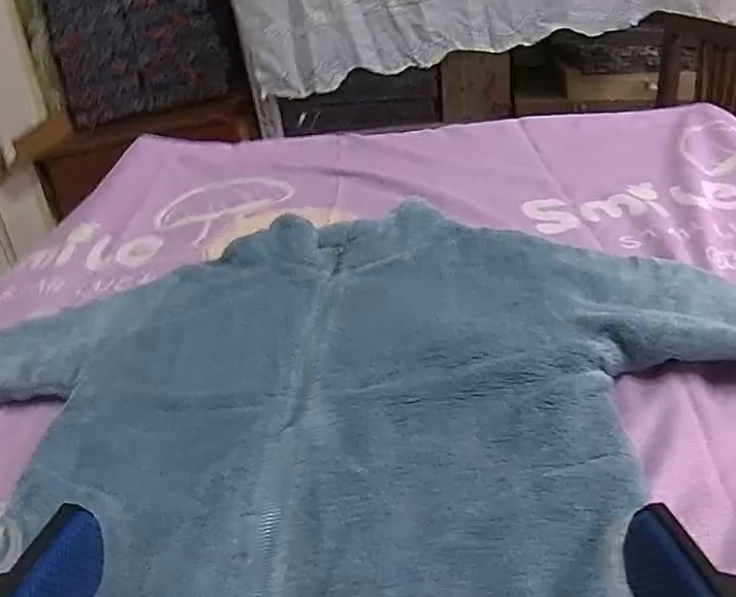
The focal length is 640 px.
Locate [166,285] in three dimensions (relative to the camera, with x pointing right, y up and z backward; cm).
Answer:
(-16.4, 1.2, -49.8)

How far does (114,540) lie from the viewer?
268 mm

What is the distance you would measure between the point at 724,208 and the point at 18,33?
1659 mm

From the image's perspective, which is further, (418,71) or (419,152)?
(418,71)

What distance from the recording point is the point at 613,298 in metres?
0.393

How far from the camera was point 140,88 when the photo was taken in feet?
5.066

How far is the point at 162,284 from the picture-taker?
0.503 meters

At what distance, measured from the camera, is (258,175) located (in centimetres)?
75.2

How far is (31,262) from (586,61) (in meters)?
1.153

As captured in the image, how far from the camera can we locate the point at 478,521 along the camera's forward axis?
26.0cm

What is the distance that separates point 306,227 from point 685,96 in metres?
0.999

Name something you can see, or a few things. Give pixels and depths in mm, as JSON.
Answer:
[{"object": "wooden chair", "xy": [722, 62], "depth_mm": 957}, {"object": "fluffy blue long-sleeved jacket", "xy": [329, 474], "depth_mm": 298}]

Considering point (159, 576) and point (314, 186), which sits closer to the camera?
point (159, 576)

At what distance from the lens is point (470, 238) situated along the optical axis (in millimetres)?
490

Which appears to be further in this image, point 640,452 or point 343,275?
point 343,275

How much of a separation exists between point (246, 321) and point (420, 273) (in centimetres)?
13.0

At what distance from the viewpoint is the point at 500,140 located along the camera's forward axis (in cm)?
73.0

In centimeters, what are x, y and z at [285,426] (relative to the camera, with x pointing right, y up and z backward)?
(-4.5, -6.9, -33.6)
